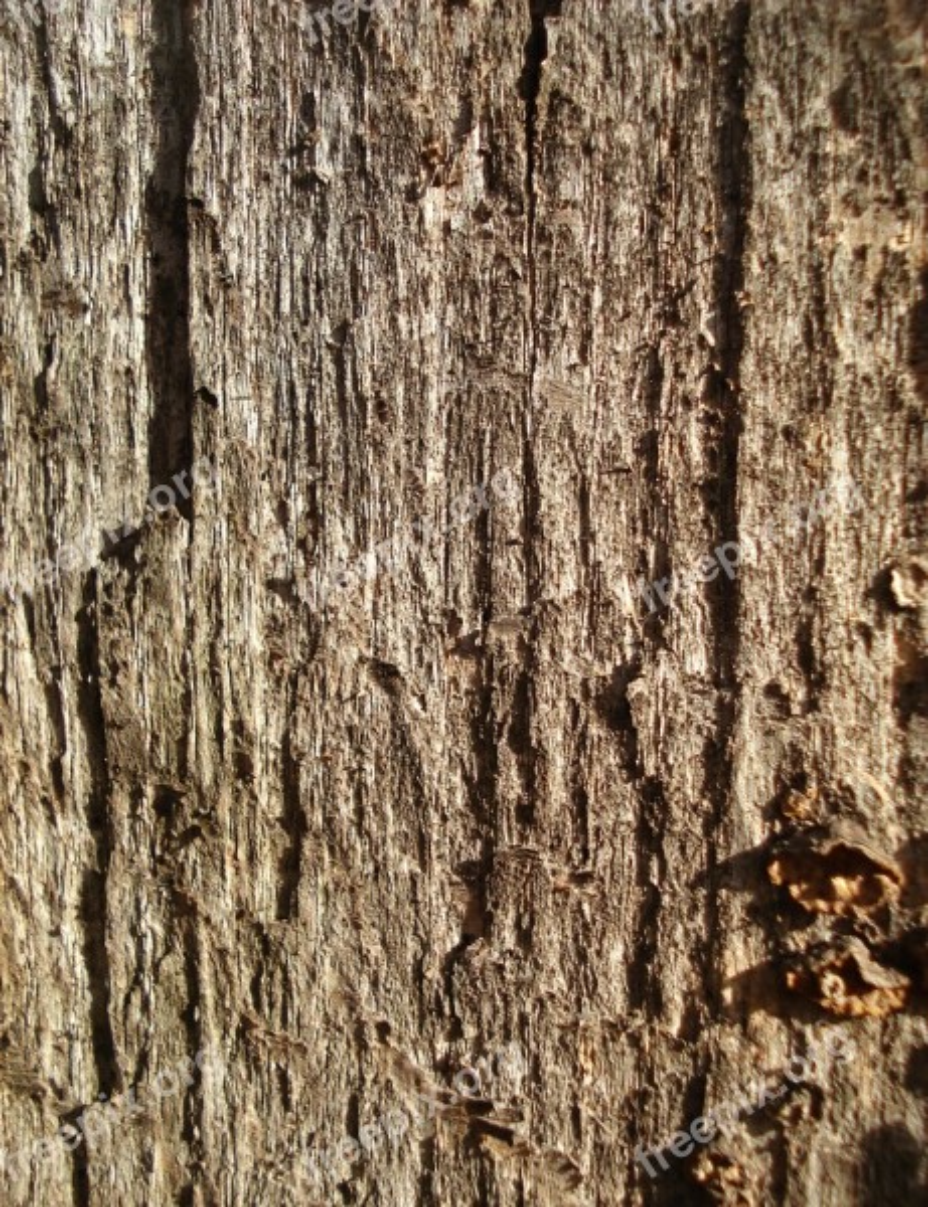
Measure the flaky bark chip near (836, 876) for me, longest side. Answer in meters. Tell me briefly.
0.015 m or so.
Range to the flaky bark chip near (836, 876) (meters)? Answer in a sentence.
It's about 0.132 m away.
